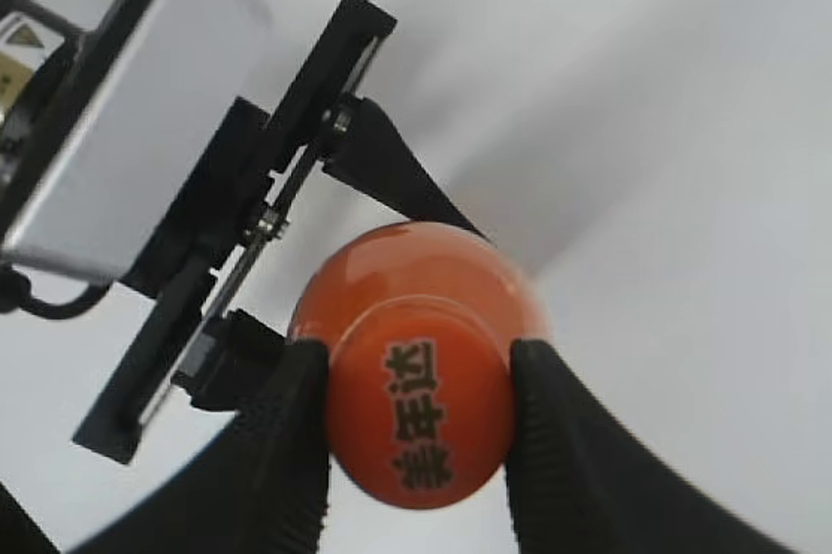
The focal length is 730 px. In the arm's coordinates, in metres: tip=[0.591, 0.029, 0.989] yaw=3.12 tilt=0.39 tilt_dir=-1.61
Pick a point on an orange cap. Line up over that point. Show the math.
Orange cap: pixel (421, 424)
Spot straight below the gripper: (422, 399)
Error right in the picture ≈ 0.000 m
Error up in the picture ≈ 0.000 m
Picture right, in the arm's axes = (cos(yaw), sin(yaw)) = (cos(3.12), sin(3.12)) = (-1.000, 0.022)
Picture up, in the arm's axes = (-sin(yaw), cos(yaw)) = (-0.022, -1.000)
Move = error right × picture right + error up × picture up = 0.000 × (-1.000, 0.022) + 0.000 × (-0.022, -1.000) = (0.000, 0.000) m
Goal = tip + move = (0.591, 0.029) + (0.000, 0.000) = (0.591, 0.029) m
Length of the move = √(0.000² + 0.000²) = 0.000 m
Already lined up (within 0.02 m)? 0.000 < 0.02, so yes
